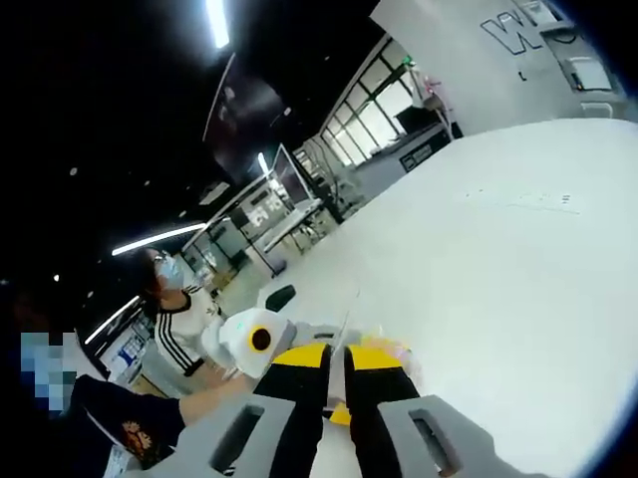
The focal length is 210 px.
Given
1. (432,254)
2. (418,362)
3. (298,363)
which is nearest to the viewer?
(298,363)

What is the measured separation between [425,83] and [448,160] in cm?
225.4

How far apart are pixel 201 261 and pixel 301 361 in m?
5.951

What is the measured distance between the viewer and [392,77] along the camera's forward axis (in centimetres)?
278.8

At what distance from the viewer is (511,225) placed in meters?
0.218

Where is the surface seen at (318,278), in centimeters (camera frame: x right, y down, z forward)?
(-3.1, 7.1, 51.3)

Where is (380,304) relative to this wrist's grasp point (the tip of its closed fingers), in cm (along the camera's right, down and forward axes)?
(6.0, 2.4, 16.5)

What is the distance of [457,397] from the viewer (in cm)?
11.8

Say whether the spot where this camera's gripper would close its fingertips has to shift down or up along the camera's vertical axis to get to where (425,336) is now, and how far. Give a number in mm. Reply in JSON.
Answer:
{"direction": "down", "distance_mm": 38}

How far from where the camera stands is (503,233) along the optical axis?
0.728 feet

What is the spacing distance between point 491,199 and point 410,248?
7.43 inches

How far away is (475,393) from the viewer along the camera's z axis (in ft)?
0.358

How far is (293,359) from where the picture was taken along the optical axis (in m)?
0.092

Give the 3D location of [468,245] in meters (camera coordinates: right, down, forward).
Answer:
(0.199, -0.006, 0.261)

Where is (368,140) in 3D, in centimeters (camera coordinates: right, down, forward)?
(89.2, -261.9, 454.5)

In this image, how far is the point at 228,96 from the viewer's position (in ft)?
1.981

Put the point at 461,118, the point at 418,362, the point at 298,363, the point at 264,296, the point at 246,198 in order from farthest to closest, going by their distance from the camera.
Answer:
the point at 246,198 → the point at 461,118 → the point at 264,296 → the point at 418,362 → the point at 298,363

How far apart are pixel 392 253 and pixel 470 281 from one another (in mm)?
188

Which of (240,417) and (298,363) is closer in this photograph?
(240,417)

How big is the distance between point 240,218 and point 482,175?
151.39 inches

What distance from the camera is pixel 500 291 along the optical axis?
168 millimetres

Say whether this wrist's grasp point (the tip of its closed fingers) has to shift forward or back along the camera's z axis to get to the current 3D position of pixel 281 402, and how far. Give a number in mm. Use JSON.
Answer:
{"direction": "back", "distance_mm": 69}

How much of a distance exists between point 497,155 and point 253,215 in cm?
518.5

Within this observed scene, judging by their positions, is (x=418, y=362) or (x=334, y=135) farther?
(x=334, y=135)

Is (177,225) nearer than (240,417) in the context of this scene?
No

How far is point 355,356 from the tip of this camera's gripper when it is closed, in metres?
0.030

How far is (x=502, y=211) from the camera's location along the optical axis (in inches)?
9.94
